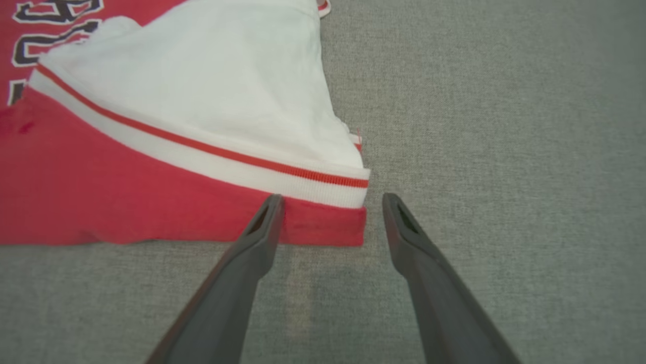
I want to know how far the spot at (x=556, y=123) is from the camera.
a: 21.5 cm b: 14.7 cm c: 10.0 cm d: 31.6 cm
b
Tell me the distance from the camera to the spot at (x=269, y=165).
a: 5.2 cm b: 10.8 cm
b
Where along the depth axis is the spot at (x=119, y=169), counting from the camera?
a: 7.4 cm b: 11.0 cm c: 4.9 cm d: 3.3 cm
b
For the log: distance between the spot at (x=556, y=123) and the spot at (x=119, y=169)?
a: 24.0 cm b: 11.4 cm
a
